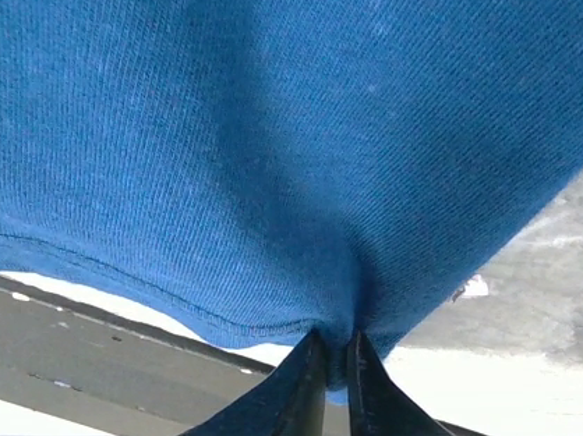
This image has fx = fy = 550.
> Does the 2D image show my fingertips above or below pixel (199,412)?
Above.
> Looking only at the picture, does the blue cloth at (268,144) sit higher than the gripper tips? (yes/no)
Yes.
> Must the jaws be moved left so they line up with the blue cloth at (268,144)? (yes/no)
Yes.
